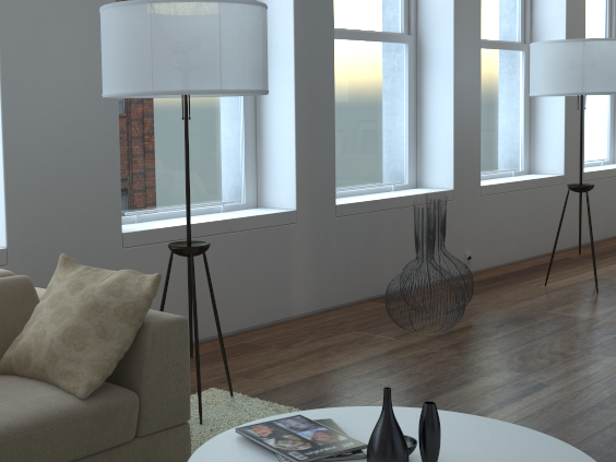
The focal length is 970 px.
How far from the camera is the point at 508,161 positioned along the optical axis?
28.7ft

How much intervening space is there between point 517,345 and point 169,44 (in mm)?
2738

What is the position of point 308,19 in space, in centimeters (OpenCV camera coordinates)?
(0, -131, 598)

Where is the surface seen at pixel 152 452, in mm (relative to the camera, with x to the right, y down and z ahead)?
(-524, 745, 3250)

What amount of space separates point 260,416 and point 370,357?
1184 millimetres

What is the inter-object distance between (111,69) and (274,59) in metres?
2.33

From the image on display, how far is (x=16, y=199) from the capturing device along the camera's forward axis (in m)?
4.44

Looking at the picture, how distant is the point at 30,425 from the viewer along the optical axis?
2866mm

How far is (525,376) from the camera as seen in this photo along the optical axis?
15.7 feet

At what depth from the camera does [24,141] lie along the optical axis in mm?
4454

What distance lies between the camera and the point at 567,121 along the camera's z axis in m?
8.81

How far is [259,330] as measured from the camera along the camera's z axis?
5.75 metres

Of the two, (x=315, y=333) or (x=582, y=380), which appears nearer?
(x=582, y=380)

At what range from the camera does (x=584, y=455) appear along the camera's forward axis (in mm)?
2533

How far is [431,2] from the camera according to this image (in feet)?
24.2

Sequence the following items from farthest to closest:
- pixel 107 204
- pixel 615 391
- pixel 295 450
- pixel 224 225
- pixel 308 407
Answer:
pixel 224 225
pixel 107 204
pixel 615 391
pixel 308 407
pixel 295 450

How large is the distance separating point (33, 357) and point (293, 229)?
9.65ft

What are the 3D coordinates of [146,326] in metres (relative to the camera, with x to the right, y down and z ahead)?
(-0.54, 0.32, 3.23)

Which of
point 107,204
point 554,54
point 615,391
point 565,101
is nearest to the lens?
point 615,391

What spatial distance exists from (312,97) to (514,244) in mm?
2880

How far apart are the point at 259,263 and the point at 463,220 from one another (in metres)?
2.32

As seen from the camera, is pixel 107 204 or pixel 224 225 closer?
pixel 107 204

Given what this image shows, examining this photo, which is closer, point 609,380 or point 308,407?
point 308,407
